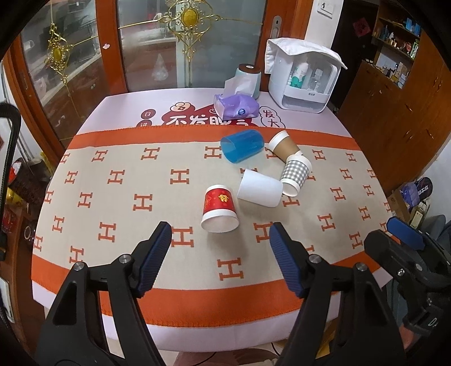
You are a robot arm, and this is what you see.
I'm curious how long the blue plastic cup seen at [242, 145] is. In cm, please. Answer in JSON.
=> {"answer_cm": 11.9}
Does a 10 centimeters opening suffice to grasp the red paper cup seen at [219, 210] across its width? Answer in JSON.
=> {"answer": true}
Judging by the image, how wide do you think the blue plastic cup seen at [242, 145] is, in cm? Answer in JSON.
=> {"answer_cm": 7.3}
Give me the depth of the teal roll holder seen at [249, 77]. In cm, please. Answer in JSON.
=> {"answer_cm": 50.2}
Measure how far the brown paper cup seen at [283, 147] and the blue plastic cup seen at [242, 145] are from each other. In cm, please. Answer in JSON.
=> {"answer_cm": 11.6}
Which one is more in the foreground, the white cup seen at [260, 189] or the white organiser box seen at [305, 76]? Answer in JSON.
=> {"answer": "white cup"}
